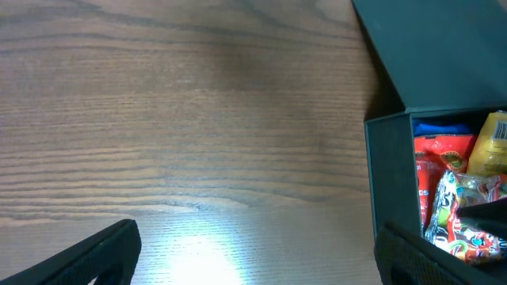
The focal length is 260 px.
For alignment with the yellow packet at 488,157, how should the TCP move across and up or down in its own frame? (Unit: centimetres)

25.0 cm right, 6.2 cm down

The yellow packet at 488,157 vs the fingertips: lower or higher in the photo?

higher

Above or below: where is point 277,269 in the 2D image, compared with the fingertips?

below

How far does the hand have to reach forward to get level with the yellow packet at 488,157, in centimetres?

16.9 cm

